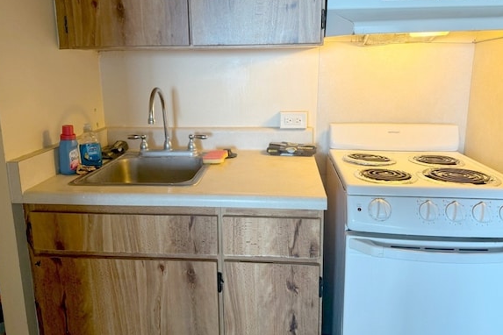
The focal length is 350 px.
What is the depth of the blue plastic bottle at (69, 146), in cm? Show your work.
Endpoints: (67, 124), (70, 175)
Physical size: about 20.5 cm
Apparent size = sqrt((70 - 67)^2 + (175 - 124)^2) = 51 px
Distance from the camera = focal length * physical size / apparent size = 350 * 20.5 / 51 = 140.7 cm
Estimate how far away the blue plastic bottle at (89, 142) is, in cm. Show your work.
Endpoints: (87, 123), (92, 166)
Physical size: about 18.8 cm
Apparent size = sqrt((92 - 87)^2 + (166 - 123)^2) = 43 px
Distance from the camera = focal length * physical size / apparent size = 350 * 18.8 / 43 = 153.0 cm
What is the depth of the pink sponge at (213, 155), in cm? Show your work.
Endpoints: (202, 157), (227, 157)
Physical size: about 11.6 cm
Apparent size = 227 - 202 = 25 px
Distance from the camera = focal length * physical size / apparent size = 350 * 11.6 / 25 = 162.4 cm
